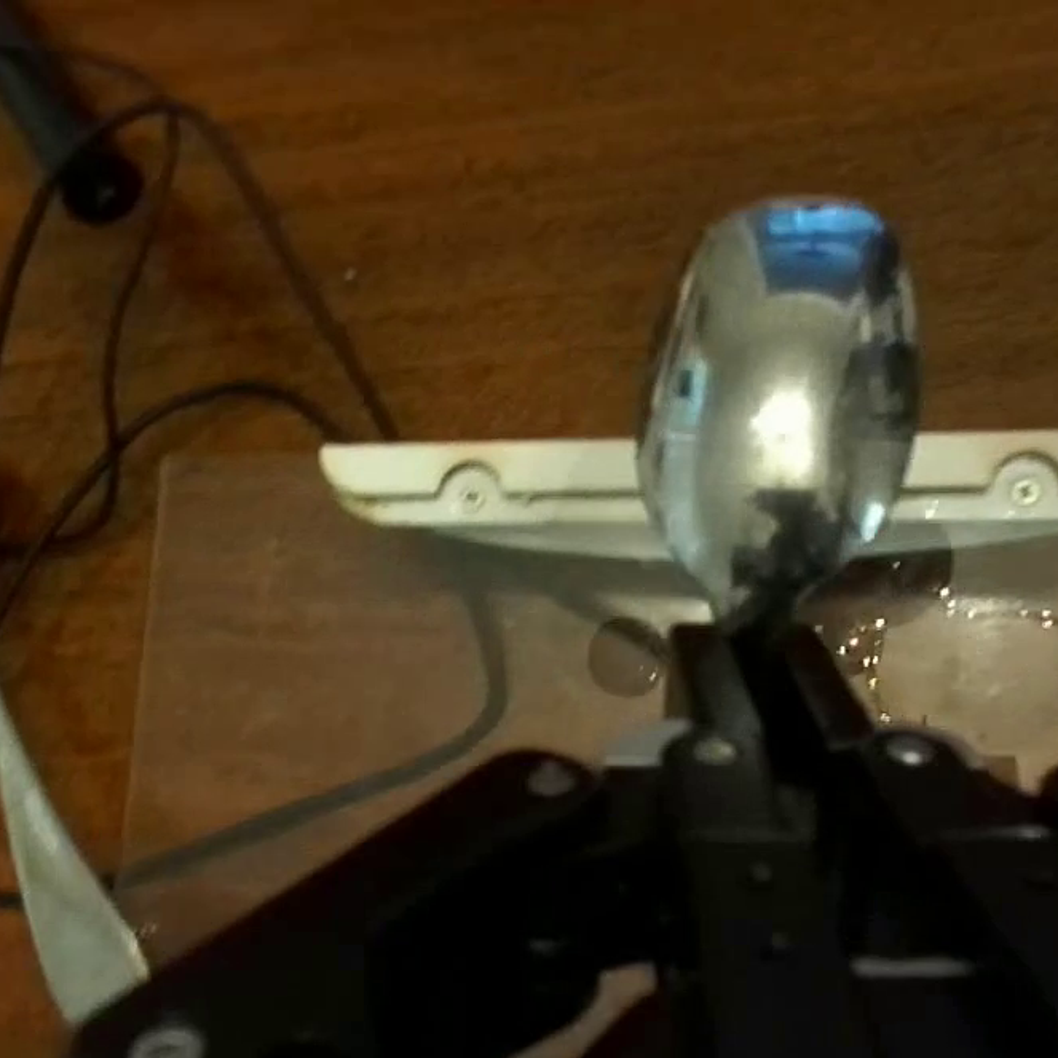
Is the breadth of the silver spoon smaller than 2 cm? Return a boolean.
False
So how long's the silver spoon? Give it in cm. Just the number.
5.8
Could you work out the distance between the silver spoon at pixel (782, 399) and the white handle at pixel (541, 463)? Give it in cm. Just the number.
11.8
What depth does the camera see the white handle at? Give it in cm. Just the number.
26.5
